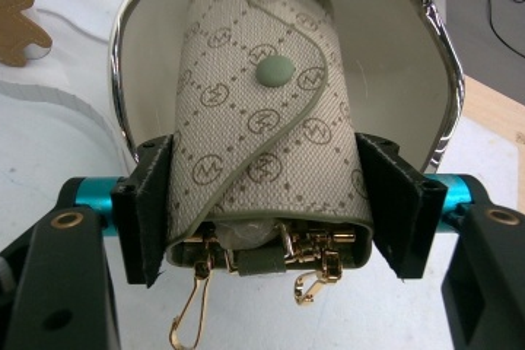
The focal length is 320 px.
Measured across, the green snap button comes to 0.4 inches.
Judging by eye, the green snap button is 3.7 inches from the camera.
